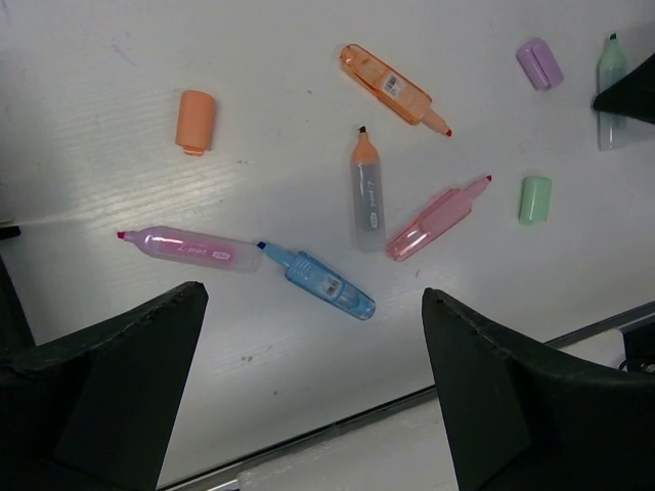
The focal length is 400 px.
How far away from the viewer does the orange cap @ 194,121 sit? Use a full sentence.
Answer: Seen from the camera, the orange cap @ 194,121 lies at a depth of 289 millimetres.
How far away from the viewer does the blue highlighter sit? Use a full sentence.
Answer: Seen from the camera, the blue highlighter lies at a depth of 327 millimetres.
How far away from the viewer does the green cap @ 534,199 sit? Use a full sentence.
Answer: Seen from the camera, the green cap @ 534,199 lies at a depth of 364 millimetres.
